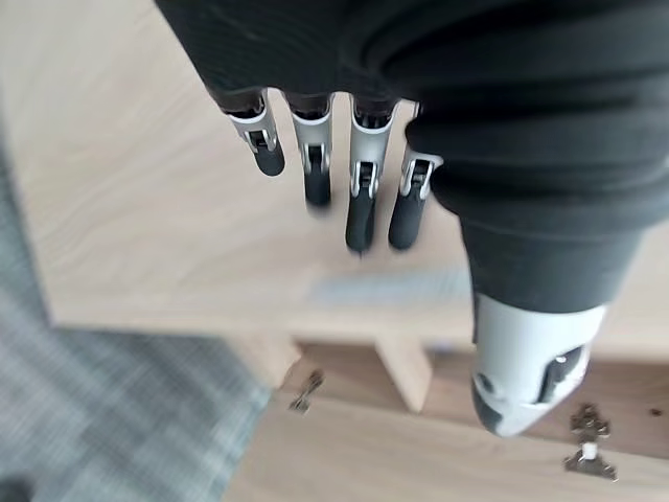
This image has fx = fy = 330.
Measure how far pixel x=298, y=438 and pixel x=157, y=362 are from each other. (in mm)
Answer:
From pixel x=298, y=438 to pixel x=157, y=362 it is 328 millimeters.
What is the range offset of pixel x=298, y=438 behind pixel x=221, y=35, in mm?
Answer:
Pixel x=298, y=438 is farther from the camera than pixel x=221, y=35 by 614 millimeters.
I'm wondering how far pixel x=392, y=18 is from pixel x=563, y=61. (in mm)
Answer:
The distance separating pixel x=563, y=61 and pixel x=392, y=18 is roughly 25 millimeters.
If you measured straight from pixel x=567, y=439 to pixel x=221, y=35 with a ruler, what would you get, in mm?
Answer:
Measured point to point, pixel x=567, y=439 and pixel x=221, y=35 are 599 millimeters apart.
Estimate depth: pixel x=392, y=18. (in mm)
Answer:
The distance between the lens and pixel x=392, y=18 is 50 millimeters.
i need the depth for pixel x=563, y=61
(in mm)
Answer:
In camera coordinates, pixel x=563, y=61 has a depth of 41 millimeters.
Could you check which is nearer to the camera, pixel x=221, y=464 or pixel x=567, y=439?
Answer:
For pixel x=221, y=464 versus pixel x=567, y=439, closer to the camera is pixel x=567, y=439.
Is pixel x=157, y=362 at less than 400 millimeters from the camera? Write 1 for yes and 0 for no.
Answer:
0
